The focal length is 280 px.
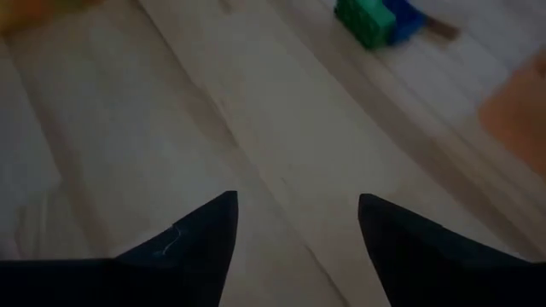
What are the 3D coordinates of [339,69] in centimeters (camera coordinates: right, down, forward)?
(6.2, -8.2, 26.6)

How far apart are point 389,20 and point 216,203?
0.239 m

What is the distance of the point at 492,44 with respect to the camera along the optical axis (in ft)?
0.901

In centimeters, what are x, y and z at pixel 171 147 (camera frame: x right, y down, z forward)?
(-8.9, -0.6, 23.9)

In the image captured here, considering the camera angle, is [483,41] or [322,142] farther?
[483,41]

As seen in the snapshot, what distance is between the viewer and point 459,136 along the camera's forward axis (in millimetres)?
238

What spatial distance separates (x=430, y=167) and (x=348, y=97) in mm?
92

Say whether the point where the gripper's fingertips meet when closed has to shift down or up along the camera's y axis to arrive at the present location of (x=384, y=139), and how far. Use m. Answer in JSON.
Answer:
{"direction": "up", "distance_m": 0.032}

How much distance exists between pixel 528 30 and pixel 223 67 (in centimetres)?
31.0

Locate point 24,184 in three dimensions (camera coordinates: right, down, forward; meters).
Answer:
(-0.209, 0.025, 0.229)

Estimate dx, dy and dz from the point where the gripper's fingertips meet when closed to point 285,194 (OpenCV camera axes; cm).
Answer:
(-0.3, 1.3, 11.3)

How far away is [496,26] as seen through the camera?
28.3 centimetres

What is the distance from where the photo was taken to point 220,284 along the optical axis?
8.7 centimetres

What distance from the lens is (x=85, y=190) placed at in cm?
22.6

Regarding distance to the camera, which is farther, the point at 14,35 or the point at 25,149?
the point at 14,35

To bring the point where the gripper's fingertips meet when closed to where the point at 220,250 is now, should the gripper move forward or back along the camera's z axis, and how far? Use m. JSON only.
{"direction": "back", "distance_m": 0.025}

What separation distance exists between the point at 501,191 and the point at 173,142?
27.3cm

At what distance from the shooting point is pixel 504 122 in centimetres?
24.0

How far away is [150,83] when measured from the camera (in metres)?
0.264

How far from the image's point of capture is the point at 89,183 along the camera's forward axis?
228 mm

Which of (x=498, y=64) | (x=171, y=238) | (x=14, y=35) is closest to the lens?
(x=171, y=238)

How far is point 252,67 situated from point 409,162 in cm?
16.6

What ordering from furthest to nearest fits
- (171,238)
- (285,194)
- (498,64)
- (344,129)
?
(498,64), (344,129), (285,194), (171,238)

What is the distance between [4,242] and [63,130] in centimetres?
9.7

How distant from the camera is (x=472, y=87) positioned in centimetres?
25.7

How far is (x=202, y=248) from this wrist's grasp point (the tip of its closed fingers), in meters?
0.050
